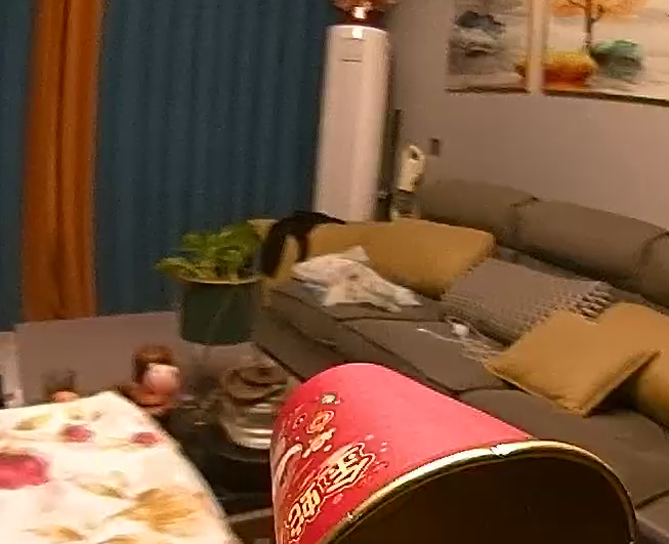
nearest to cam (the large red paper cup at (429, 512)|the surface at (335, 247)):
The large red paper cup at (429, 512)
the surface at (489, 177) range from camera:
3.00 m
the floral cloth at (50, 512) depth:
0.38 m
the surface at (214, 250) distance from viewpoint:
1.48 m
